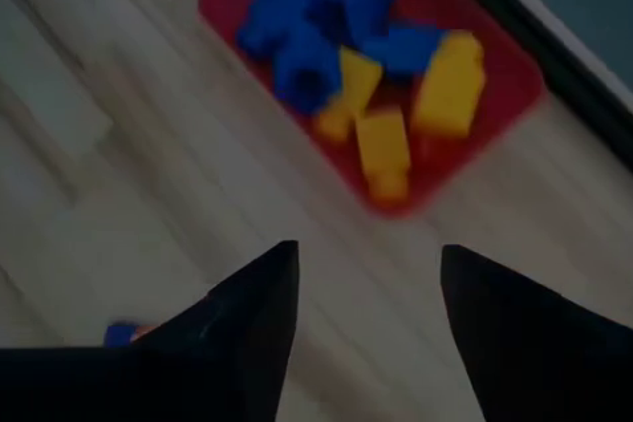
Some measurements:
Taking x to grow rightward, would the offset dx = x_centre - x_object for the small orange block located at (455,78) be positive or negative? Negative.
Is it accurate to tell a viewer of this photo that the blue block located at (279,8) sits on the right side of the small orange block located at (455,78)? No.
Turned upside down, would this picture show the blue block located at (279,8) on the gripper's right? Yes.
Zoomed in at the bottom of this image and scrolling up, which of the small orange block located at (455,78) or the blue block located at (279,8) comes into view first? The small orange block.
